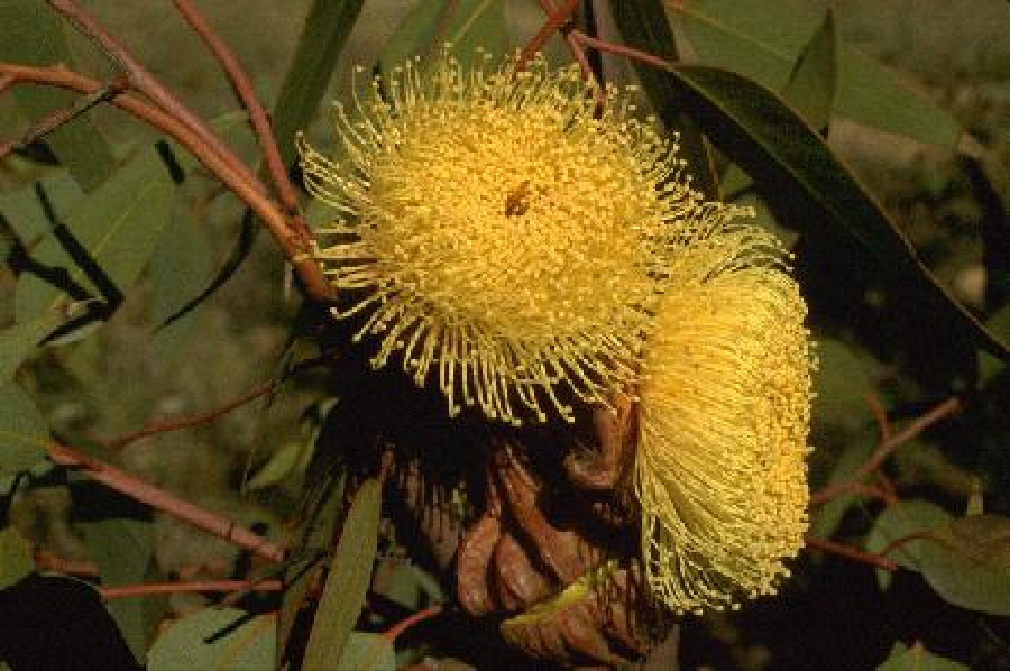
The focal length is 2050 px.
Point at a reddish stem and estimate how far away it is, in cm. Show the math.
Location: (164, 501)
Opposite edges: (48, 447), (283, 557)
Apparent span = √((283 − 48)² + (557 − 447)²) = 259 px
Physical span ≈ 5.4 cm
Depth = focal length × physical span ÷ apparent span = 2050 × 5.4 ÷ 259 = 42.7 cm
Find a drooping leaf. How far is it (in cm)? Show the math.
Location: (102, 239)
Opposite edges: (23, 319), (167, 173)
Apparent span = √((167 − 23)² + (319 − 173)²) = 205 px
Physical span ≈ 4.5 cm
Depth = focal length × physical span ÷ apparent span = 2050 × 4.5 ÷ 205 = 45.0 cm
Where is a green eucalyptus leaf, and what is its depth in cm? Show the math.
Location: (802, 95)
Opposite edges: (739, 203), (833, 14)
Apparent span = √((833 − 739)² + (203 − 14)²) = 211 px
Physical span ≈ 4.4 cm
Depth = focal length × physical span ÷ apparent span = 2050 × 4.4 ÷ 211 = 42.7 cm
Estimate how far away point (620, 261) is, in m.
0.379
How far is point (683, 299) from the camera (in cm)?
39.7
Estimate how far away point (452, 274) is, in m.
0.375
